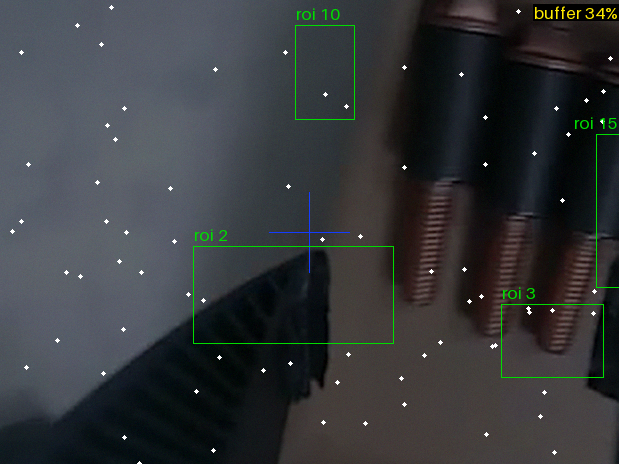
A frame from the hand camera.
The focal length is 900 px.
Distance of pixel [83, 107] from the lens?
around 0.219 m

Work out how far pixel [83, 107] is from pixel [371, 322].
around 0.086 m

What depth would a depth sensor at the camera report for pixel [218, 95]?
around 0.216 m

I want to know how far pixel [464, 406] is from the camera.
around 0.229 m

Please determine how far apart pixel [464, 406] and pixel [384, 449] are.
around 0.023 m

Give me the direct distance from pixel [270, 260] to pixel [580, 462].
around 0.093 m

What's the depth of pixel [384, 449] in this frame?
around 0.232 m

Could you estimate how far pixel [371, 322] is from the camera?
around 0.225 m

